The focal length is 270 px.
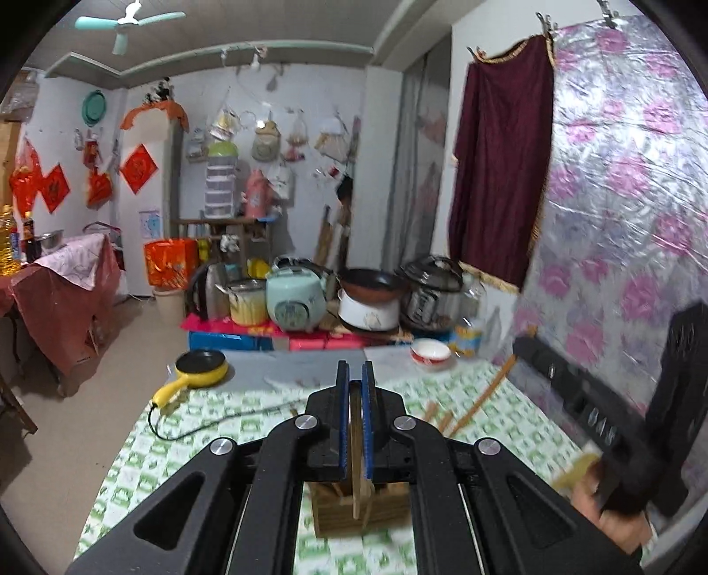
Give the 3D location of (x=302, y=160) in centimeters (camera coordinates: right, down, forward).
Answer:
(-45.6, -122.1, 210.9)

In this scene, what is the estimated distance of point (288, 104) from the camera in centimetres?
187.0

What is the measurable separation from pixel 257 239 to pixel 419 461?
2.16 m

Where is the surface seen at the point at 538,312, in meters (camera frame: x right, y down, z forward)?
(0.524, 0.032, 0.652)

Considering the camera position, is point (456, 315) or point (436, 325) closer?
point (456, 315)

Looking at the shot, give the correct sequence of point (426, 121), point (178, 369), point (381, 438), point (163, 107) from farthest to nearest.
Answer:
point (426, 121)
point (163, 107)
point (178, 369)
point (381, 438)

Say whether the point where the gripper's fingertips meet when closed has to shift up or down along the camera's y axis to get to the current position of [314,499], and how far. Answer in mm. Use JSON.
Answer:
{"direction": "down", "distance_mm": 186}

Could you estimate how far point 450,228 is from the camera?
3.581ft

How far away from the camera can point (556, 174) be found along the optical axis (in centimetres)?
53.2

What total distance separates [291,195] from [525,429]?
2.32m

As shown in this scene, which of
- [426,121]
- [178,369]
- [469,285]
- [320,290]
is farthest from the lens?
[426,121]

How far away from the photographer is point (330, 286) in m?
1.01

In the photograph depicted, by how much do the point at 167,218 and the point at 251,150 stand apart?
0.93 m

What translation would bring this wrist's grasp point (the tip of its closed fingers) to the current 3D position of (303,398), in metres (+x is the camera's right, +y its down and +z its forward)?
(-0.123, 0.196, 0.480)

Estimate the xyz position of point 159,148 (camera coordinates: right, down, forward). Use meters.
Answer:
(-1.584, -1.236, 1.513)

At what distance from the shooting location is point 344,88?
1870 mm

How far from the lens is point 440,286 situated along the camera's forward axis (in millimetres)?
962

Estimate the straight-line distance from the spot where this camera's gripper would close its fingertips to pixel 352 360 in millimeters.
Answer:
707

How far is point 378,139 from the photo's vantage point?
1970mm

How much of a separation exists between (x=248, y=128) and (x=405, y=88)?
1424 millimetres

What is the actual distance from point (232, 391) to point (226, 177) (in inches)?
69.14

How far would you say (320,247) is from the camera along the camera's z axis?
7.881 ft

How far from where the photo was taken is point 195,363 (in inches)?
24.87

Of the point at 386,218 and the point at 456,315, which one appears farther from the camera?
the point at 386,218

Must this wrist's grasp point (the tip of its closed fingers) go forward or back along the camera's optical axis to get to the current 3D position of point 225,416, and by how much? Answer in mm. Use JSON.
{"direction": "forward", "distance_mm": 378}

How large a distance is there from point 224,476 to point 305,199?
2.43 metres

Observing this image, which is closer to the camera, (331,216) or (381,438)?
(381,438)
